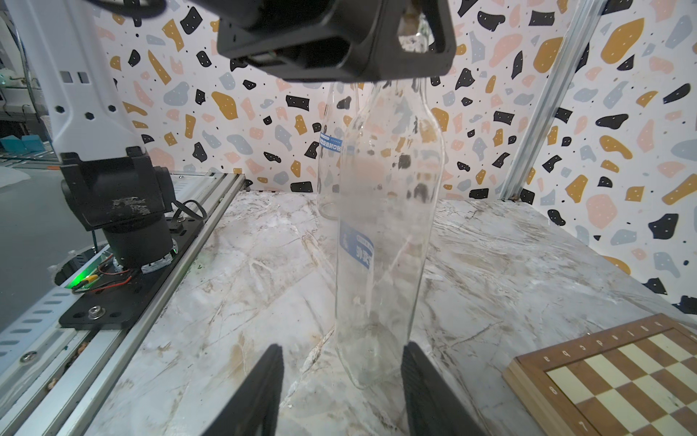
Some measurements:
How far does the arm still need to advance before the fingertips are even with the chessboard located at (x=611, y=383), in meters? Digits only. 0.075
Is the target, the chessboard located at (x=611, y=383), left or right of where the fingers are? right
